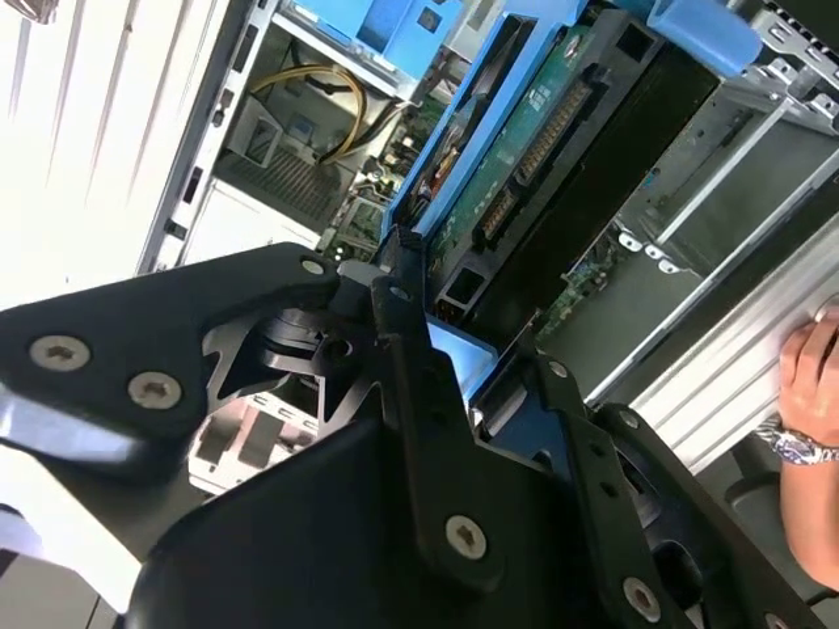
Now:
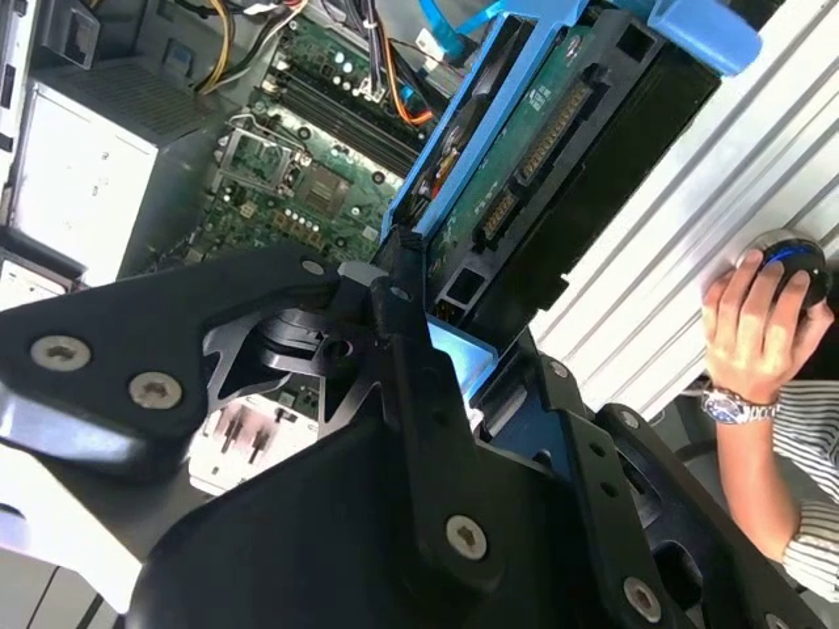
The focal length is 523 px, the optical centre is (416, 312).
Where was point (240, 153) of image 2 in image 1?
[355, 218]
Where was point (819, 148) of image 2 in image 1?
out of view
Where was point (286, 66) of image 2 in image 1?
[411, 141]
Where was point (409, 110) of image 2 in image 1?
hidden
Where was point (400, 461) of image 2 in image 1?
on the gripper
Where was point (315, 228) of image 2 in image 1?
hidden
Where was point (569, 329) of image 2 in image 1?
hidden
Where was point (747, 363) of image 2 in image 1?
[827, 412]
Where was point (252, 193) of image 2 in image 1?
[360, 252]
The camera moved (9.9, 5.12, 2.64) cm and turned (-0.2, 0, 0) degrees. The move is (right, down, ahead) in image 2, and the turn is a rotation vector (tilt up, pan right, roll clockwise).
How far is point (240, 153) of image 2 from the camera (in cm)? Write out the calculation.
In image 1: (355, 218)
Lens distortion: small
Without the rotation = (355, 218) rotated by (0.2, 0, 0) degrees = (355, 216)
Shift in x = 355 - 240 = 115 px
Pixels from centre = 355 - 416 = -61 px
Depth = (focal length * move right - pixels from centre * move ahead) / shift = (523 * 9.9 - (-61) * 2.64) / 115 = (5177.7 - (-161.04)) / 115 = 5338.74 / 115 = 46.4 cm
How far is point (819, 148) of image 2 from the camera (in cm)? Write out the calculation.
In image 1: out of view, so can't triangulate
Depth by eye ~ 45.0 cm
